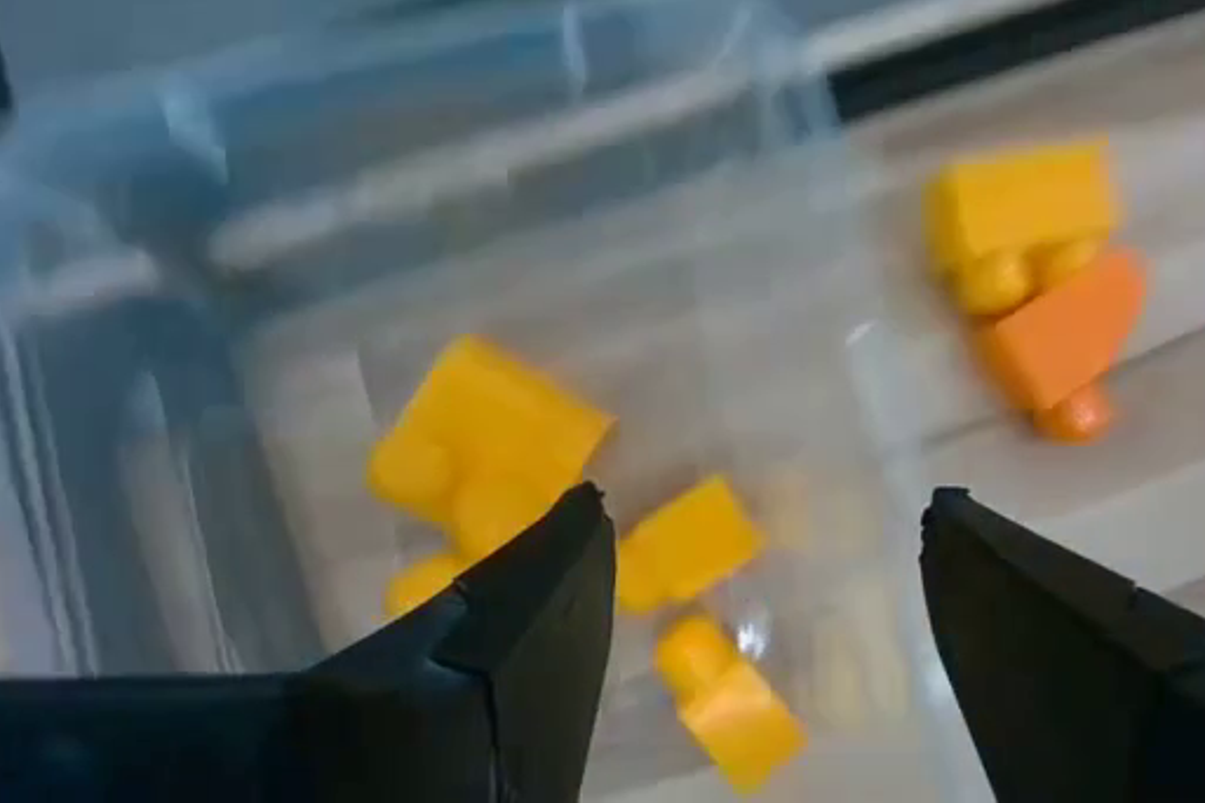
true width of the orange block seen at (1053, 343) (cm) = 3.7
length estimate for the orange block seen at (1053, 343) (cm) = 6.3
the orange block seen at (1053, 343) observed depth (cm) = 28.7
